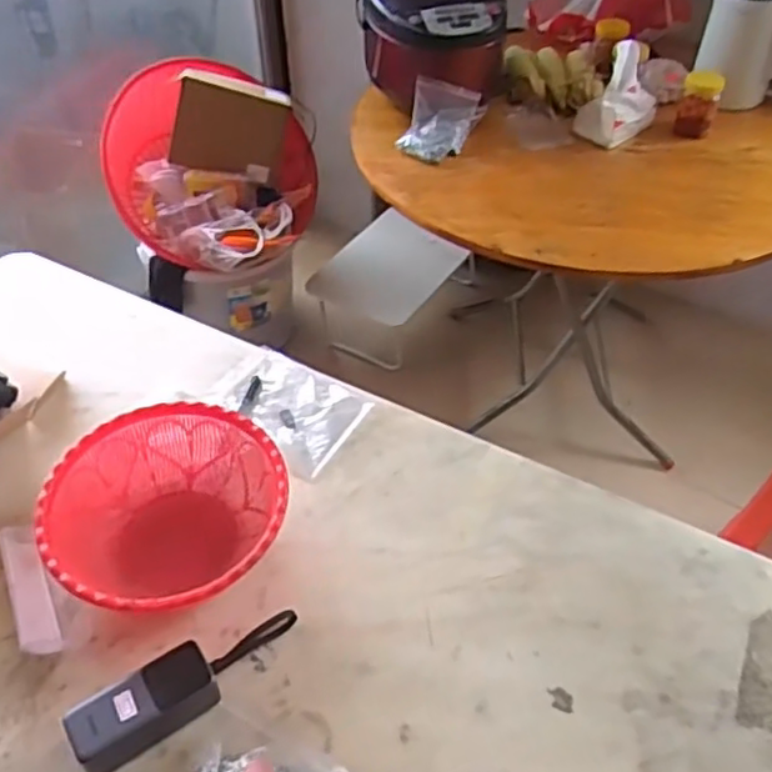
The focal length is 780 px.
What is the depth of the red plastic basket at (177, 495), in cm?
88.3
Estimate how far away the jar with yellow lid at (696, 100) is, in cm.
151.9
